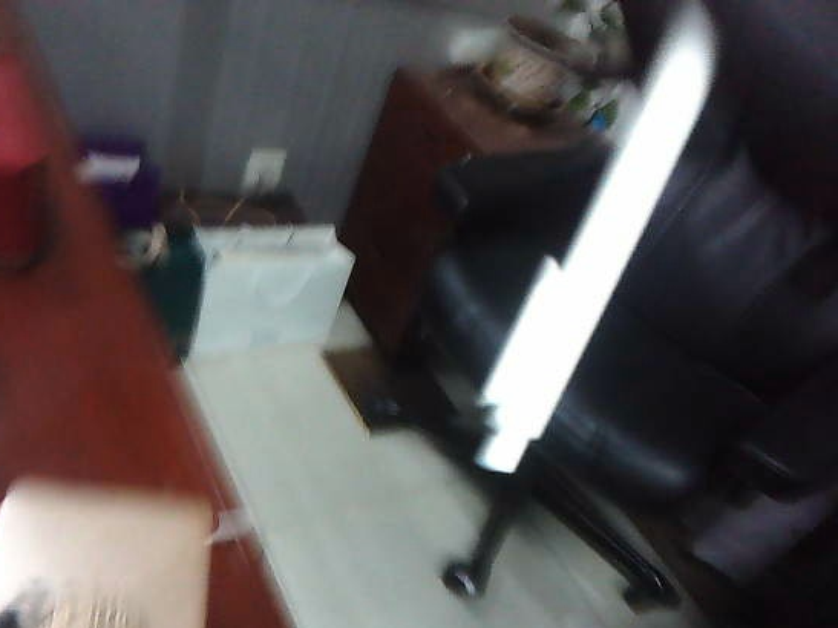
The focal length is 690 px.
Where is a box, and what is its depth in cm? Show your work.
Pixel: (274, 279)
Edge pixels: (271, 228), (273, 344)
Apparent size = √((273 - 271)² + (344 - 228)²) = 116 px
Physical size ≈ 27.1 cm
Depth = focal length × physical size / apparent size = 690 × 27.1 / 116 = 161.2 cm
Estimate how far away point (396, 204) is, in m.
1.566
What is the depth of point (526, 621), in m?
1.342
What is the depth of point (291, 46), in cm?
136.5
